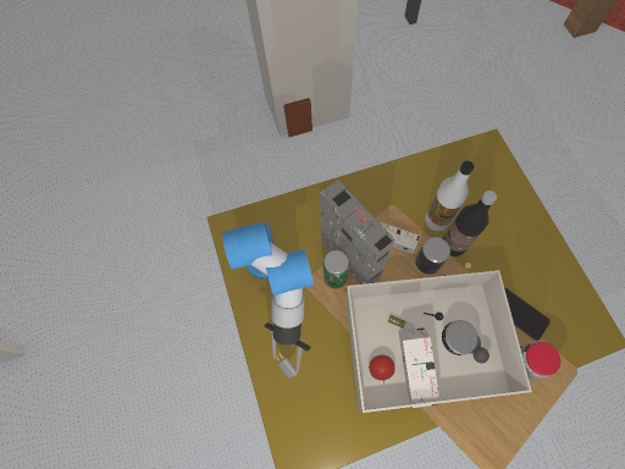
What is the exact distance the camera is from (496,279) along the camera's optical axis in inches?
41.90

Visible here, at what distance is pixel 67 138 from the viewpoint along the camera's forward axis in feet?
7.573

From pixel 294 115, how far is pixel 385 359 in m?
1.444

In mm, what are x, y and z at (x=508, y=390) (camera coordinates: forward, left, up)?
(1044, -511, -406)

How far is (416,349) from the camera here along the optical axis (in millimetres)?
958

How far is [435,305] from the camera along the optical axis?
1139mm

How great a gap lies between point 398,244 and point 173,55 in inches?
79.25

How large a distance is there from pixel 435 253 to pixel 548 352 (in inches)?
14.05

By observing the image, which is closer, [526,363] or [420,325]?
[526,363]

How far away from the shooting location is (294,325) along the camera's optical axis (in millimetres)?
891

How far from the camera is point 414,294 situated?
115.4 cm

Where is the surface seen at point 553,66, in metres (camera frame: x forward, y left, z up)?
(2.408, -1.443, 1.004)

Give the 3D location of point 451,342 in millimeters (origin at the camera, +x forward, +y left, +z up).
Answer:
(1004, -344, -268)

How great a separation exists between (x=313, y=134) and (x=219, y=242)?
47.29 inches

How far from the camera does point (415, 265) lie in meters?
1.190

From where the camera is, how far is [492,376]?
105.9 centimetres

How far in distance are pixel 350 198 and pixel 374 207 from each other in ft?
1.122

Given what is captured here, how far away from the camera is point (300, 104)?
6.751 feet

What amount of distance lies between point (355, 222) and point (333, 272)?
0.182m
